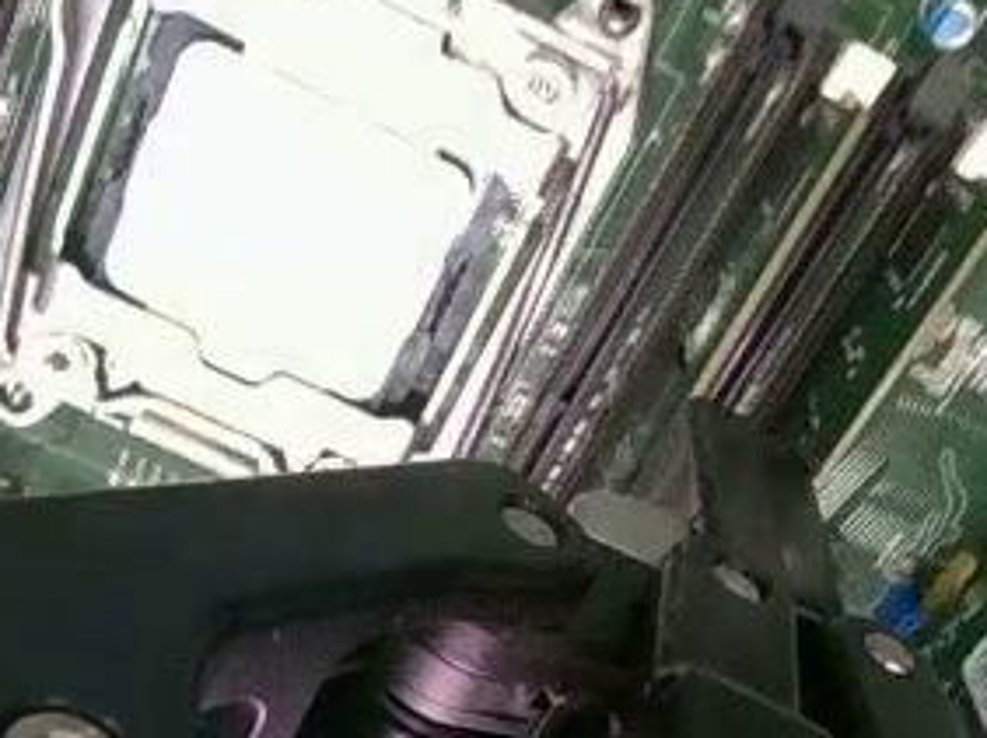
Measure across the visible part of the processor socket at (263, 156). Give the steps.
Real span ≈ 7.6 cm
Edge pixels: (51, 50), (552, 300)
Apparent span = √((552 - 51)² + (300 - 50)²) = 560 px
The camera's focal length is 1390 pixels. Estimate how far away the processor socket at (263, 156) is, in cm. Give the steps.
Distance = focal length · real span / apparent span = 1390 · 7.6 / 560 = 18.9 cm
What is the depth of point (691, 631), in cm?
11.8
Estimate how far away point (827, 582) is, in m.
0.143
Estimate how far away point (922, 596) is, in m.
0.228
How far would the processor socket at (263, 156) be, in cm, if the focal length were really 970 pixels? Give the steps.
Distance = focal length · real span / apparent span = 970 · 7.6 / 560 = 13.2 cm
